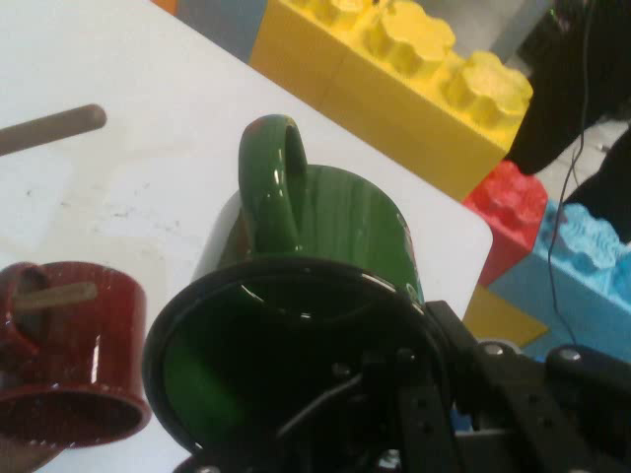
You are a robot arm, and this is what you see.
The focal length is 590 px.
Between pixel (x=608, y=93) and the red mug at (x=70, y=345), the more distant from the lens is pixel (x=608, y=93).
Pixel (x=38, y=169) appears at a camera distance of 534 millimetres.
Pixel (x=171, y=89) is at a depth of 638 millimetres.
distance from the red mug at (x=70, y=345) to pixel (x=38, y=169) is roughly 255 millimetres
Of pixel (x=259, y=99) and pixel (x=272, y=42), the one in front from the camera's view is pixel (x=259, y=99).
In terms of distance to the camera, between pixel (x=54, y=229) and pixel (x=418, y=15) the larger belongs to pixel (x=418, y=15).
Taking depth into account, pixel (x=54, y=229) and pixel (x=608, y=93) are 918 millimetres apart.
